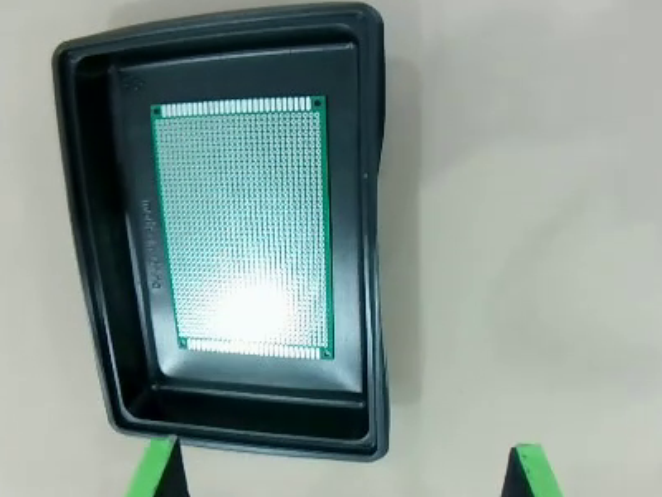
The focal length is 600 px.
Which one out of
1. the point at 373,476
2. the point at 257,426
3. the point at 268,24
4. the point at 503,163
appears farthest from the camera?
the point at 373,476

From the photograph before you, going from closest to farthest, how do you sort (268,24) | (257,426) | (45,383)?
(268,24)
(257,426)
(45,383)

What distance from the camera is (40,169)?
27.8cm

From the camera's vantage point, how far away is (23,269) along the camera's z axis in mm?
299

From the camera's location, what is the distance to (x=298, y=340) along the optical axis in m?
0.27

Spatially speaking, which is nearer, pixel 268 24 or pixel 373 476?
pixel 268 24

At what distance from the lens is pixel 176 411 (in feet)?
0.92

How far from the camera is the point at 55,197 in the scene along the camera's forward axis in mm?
281

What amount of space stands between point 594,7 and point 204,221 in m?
0.19

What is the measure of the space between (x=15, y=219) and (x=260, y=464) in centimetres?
18.9

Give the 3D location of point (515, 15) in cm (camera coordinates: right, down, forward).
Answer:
(7.2, -9.2, 21.3)

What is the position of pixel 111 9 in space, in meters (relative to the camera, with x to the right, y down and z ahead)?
(-0.100, -0.111, 0.246)

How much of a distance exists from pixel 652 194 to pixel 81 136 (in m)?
0.24

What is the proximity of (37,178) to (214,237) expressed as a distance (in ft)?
0.34

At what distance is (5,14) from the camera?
257mm

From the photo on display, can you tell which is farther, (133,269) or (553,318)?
(133,269)

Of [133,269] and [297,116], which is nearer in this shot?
[297,116]

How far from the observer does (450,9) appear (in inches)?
8.57

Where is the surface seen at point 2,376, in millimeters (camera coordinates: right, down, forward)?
(-208, 78, 329)

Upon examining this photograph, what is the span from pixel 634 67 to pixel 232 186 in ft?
0.58

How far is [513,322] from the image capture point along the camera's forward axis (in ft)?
0.82

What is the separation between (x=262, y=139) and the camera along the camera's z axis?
248 millimetres

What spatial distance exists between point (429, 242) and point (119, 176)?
0.14 meters
